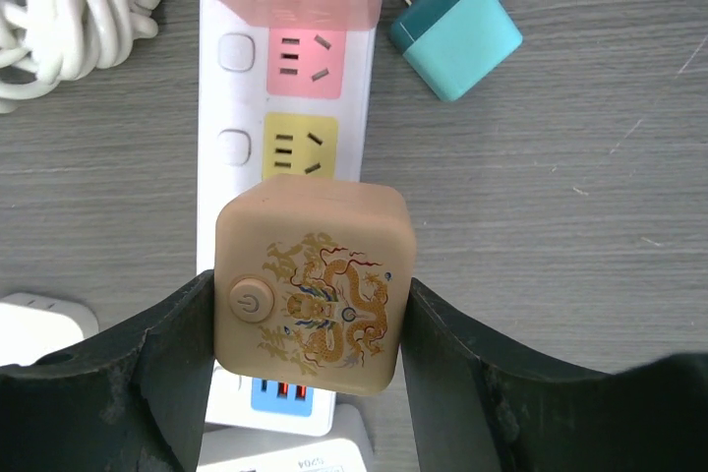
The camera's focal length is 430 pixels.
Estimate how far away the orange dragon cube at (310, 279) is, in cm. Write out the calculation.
Real size ≈ 5.5 cm
Edges: (215, 264), (407, 296)
Apparent size = √((407 - 215)² + (296 - 264)²) = 195 px
Depth = focal length · real size / apparent size = 430 · 5.5 / 195 = 12.1 cm
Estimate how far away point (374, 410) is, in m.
0.264
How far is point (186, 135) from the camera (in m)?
0.231
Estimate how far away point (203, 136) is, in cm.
20.1
